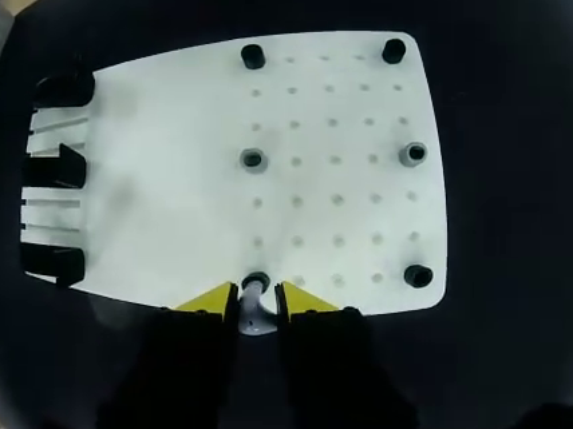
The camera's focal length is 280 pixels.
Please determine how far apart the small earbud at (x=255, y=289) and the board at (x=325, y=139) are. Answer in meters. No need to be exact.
approx 0.08 m
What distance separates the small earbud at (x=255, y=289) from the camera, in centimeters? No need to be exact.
11 cm from the camera.
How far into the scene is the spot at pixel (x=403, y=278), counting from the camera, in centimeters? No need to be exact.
Depth: 14 cm.
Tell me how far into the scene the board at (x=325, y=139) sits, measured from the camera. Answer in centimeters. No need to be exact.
Its depth is about 14 cm.
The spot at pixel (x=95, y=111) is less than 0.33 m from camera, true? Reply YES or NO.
YES
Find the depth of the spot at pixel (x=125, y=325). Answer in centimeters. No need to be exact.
The depth is 15 cm.
